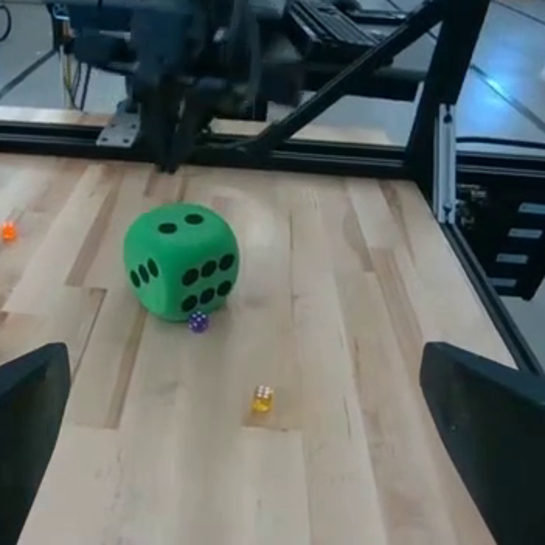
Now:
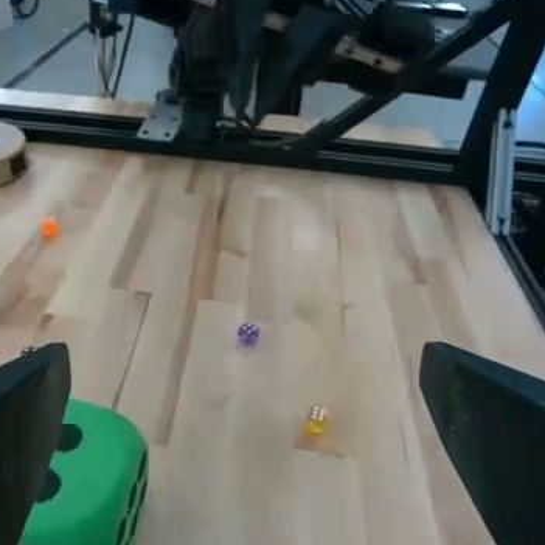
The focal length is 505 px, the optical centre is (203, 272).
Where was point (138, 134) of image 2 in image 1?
[98, 141]
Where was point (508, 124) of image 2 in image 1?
[448, 119]
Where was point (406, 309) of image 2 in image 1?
[353, 295]
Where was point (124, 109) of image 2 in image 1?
[86, 119]
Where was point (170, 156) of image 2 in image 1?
[129, 161]
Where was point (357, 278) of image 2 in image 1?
[308, 268]
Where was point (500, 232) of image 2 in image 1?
[446, 221]
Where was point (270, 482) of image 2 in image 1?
[216, 458]
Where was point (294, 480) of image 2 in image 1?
[239, 456]
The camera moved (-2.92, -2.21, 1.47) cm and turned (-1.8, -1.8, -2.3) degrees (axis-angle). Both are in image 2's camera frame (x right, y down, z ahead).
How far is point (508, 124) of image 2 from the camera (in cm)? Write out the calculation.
Match in image 1: (448, 119)
Lens distortion: small
With the camera's turn undone = (448, 119) rotated by (1.8, 1.8, 2.3) degrees = (477, 109)
Shift in x = 477 - 508 = -31 px
Pixels from centre = 477 - 203 = 274 px
Depth = (focal length * move right - pixels from centre * move ahead) / shift = (505 * (-2.92) - 274 * 1.47) / (-31) = (-1474.6 - 402.78) / (-31) = -1877.38 / (-31) = 60.6 cm
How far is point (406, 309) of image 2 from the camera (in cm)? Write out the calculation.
Match in image 1: (353, 295)
Lens distortion: small
With the camera's turn undone = (353, 295) rotated by (1.8, 1.8, 2.3) degrees = (370, 286)
Shift in x = 370 - 406 = -36 px
Pixels from centre = 370 - 203 = 167 px
Depth = (focal length * move right - pixels from centre * move ahead) / shift = (505 * (-2.92) - 167 * 1.47) / (-36) = (-1474.6 - 245.49) / (-36) = -1720.09 / (-36) = 47.8 cm
